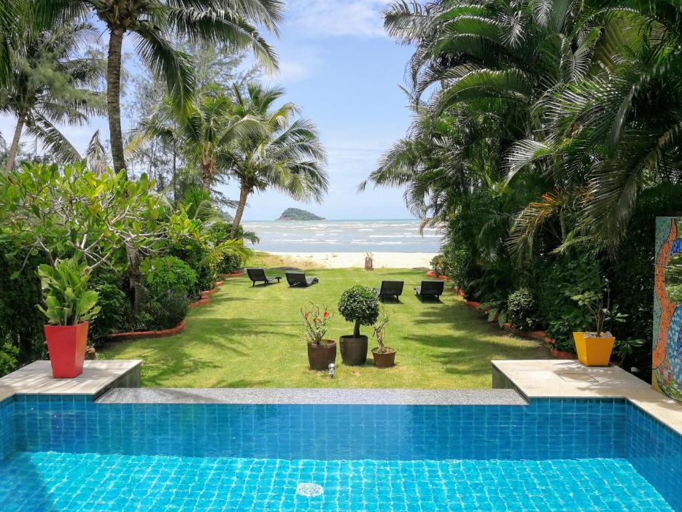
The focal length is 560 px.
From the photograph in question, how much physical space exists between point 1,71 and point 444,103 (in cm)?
743

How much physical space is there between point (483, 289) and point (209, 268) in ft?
29.0

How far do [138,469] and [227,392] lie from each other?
1.27 meters

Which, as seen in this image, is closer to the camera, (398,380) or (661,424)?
(661,424)

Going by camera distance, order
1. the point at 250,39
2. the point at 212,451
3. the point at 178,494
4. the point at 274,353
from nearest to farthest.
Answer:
the point at 178,494
the point at 212,451
the point at 274,353
the point at 250,39

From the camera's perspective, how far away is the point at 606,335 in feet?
23.5

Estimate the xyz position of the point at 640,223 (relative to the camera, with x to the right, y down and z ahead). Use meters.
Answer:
(3.85, -0.42, 7.21)

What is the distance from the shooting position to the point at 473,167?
15.9m

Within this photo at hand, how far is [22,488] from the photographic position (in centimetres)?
507

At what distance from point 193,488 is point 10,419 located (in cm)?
230

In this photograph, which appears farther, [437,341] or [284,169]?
[284,169]

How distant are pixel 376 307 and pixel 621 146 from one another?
160 inches

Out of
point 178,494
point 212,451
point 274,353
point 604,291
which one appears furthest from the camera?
point 274,353

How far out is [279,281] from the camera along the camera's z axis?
21.5 metres

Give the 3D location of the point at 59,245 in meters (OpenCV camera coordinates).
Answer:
(-3.61, -0.14, 7.08)

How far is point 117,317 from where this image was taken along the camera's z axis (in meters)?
10.2

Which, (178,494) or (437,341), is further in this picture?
(437,341)

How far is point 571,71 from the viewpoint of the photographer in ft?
30.8

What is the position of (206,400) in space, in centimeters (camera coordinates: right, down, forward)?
(-148, 158, 607)

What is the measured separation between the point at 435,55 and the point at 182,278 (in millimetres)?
7818

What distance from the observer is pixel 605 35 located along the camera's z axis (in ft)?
30.2

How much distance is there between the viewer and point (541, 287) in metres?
10.4

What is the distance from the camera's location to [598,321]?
23.3 ft
